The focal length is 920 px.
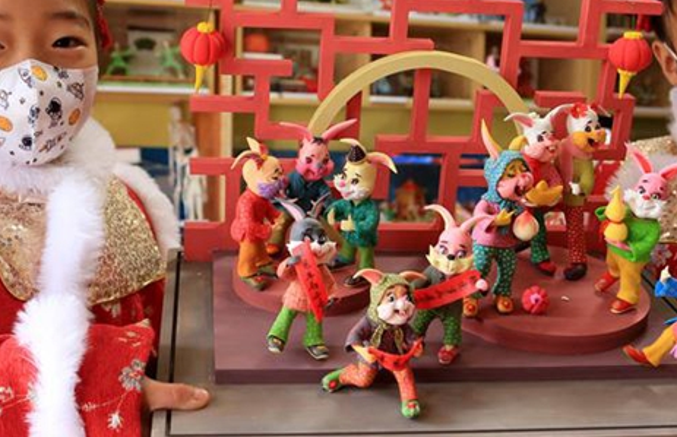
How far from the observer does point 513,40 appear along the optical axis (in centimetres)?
100

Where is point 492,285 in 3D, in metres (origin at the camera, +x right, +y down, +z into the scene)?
(0.15, 0.07, 0.91)

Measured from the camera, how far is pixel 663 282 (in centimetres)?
84

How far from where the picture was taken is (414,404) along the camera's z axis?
0.73 metres

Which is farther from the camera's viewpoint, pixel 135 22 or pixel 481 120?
pixel 135 22

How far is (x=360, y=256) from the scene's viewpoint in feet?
3.06

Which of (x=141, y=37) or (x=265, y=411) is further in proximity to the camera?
(x=141, y=37)

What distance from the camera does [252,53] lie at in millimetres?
3112

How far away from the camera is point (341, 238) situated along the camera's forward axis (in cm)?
95

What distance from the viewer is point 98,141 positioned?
112 cm

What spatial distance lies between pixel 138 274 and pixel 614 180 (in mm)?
575

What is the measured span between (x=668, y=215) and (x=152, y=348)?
2.09ft

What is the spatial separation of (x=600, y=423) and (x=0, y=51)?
27.0 inches

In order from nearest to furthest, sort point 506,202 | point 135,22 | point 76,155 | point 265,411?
point 265,411
point 506,202
point 76,155
point 135,22

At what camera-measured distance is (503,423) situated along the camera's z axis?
0.73m

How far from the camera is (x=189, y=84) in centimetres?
306

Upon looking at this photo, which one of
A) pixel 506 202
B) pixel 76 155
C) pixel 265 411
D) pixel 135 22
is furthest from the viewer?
pixel 135 22

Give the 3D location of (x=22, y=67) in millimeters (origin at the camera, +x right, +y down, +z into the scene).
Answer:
(-322, -154, 953)

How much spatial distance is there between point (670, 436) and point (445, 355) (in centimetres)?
19

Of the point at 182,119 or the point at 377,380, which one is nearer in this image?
the point at 377,380

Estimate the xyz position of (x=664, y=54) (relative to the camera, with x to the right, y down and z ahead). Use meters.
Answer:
(0.40, -0.20, 1.12)

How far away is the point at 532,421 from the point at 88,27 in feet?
2.09

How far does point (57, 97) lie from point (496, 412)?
56cm
